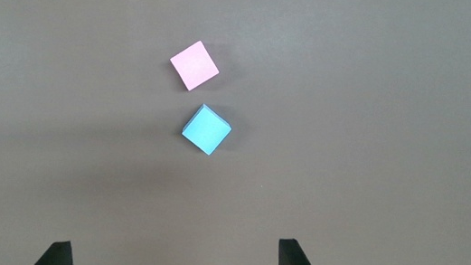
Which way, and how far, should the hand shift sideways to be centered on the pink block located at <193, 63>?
0.6 cm to the right.
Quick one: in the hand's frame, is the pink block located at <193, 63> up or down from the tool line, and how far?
10.2 cm up.
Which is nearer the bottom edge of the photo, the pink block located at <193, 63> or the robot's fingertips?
The robot's fingertips.
